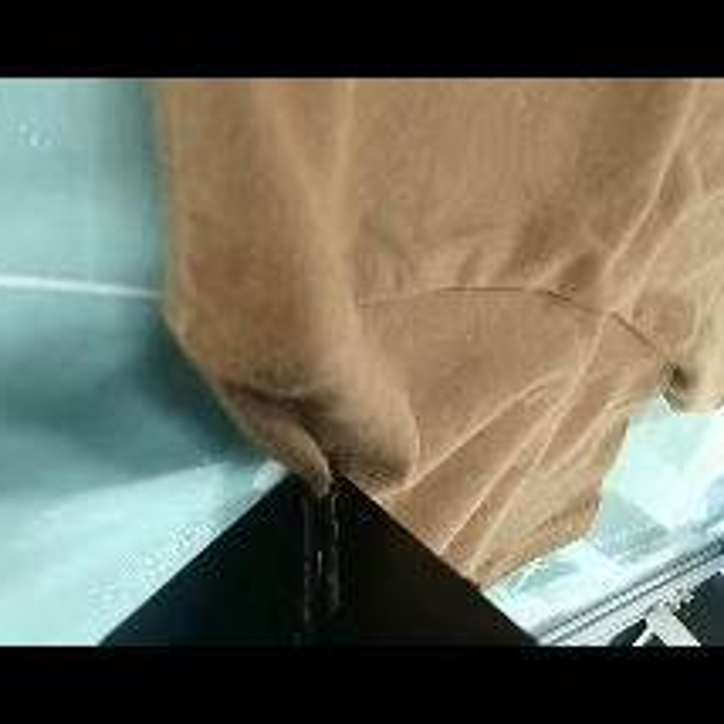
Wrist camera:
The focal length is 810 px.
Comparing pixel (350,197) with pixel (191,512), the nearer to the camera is pixel (350,197).
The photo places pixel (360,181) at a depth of 14.1 centimeters.
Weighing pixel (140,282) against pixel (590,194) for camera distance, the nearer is pixel (140,282).
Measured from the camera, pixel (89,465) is 13.8 centimeters away.
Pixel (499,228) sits 17.7 centimeters from the camera.
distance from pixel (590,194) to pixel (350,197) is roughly 7.7 centimeters
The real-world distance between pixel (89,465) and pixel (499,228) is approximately 9.8 centimeters.
